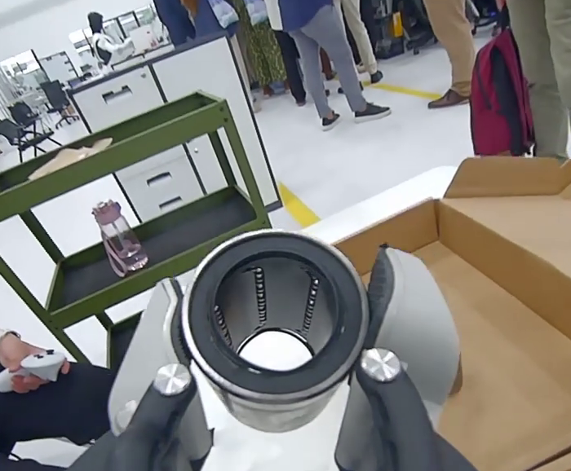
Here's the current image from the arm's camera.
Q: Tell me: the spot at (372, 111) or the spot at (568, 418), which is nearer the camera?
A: spot at (568, 418)
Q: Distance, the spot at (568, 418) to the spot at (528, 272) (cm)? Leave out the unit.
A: 14.5
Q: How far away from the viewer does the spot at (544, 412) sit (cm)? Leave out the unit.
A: 30.6
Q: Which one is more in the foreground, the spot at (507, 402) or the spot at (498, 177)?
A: spot at (507, 402)
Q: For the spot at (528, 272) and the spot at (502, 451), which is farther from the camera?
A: spot at (528, 272)
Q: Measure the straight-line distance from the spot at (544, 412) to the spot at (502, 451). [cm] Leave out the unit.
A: 5.2
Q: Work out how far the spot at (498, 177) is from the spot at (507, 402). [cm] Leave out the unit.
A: 31.1
